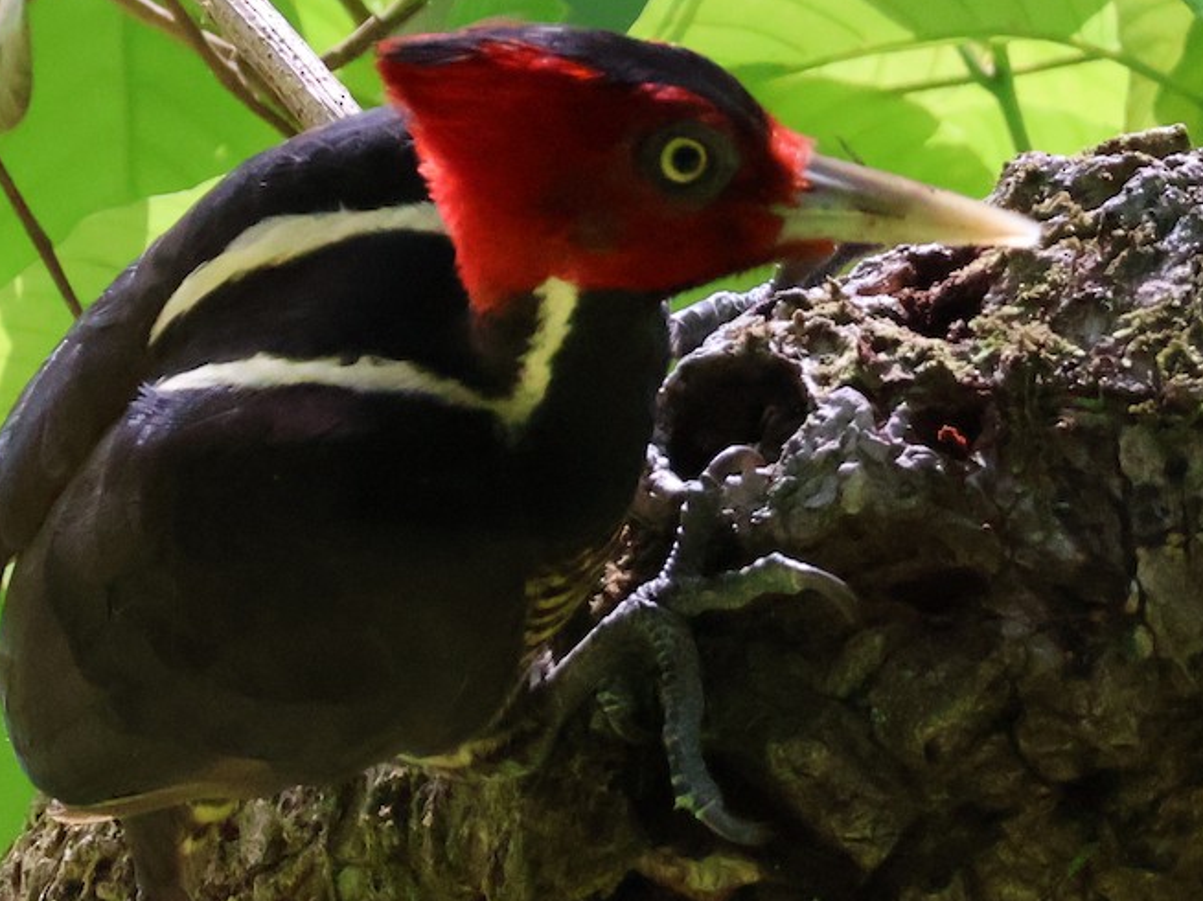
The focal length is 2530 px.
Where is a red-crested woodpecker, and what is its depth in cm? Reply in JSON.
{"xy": [378, 423], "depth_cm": 50.6}
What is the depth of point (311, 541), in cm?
50.5
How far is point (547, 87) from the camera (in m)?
0.490
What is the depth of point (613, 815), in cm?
51.9
